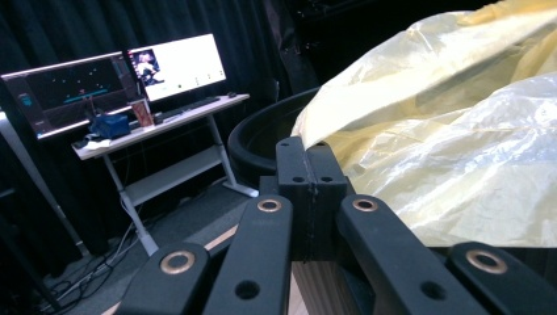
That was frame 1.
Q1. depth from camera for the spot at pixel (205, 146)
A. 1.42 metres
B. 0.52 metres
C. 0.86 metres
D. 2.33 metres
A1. D. 2.33 metres

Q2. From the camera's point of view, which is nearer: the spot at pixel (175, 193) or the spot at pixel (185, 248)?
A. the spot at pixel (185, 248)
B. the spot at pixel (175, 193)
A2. A. the spot at pixel (185, 248)

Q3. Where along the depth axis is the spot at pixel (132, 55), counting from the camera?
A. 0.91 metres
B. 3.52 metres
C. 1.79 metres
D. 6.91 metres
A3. C. 1.79 metres

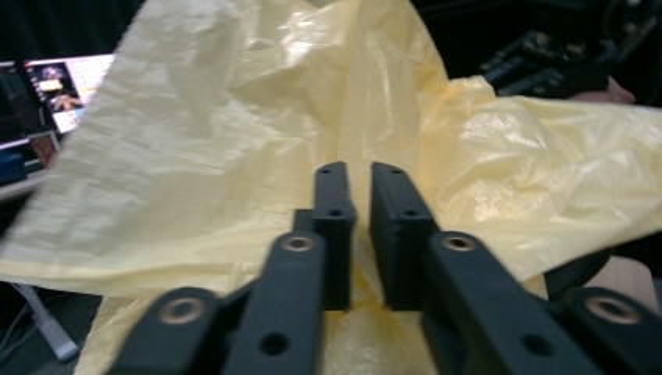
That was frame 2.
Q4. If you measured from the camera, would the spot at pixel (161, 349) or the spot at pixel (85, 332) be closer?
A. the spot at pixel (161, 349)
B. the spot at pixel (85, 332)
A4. A. the spot at pixel (161, 349)

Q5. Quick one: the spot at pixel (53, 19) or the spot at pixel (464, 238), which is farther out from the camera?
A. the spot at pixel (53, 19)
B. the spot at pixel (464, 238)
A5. A. the spot at pixel (53, 19)

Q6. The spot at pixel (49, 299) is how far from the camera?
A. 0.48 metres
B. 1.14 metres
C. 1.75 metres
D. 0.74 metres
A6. C. 1.75 metres

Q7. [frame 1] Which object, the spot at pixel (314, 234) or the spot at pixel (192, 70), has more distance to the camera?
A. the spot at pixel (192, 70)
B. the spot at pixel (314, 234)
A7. A. the spot at pixel (192, 70)

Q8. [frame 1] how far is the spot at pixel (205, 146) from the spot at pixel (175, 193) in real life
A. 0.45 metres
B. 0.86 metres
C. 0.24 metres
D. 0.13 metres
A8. A. 0.45 metres

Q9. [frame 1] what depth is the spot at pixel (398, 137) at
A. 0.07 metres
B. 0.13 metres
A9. B. 0.13 metres

